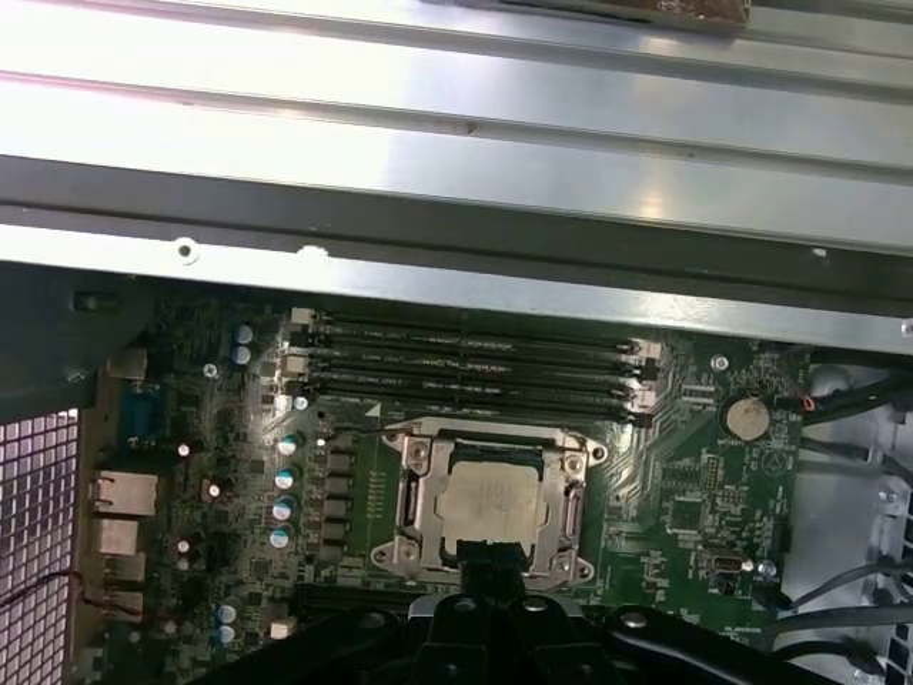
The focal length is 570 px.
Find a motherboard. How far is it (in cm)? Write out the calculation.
Location: (318, 453)
Endpoints: (97, 486), (792, 486)
Span in the image = 792 − 97 = 695 px
Physical span ≈ 30.7 cm
Distance = focal length × physical span ÷ span in the image = 570 × 30.7 ÷ 695 = 25.2 cm
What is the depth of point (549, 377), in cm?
25.7
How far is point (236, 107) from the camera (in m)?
0.272
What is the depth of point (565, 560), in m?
0.257
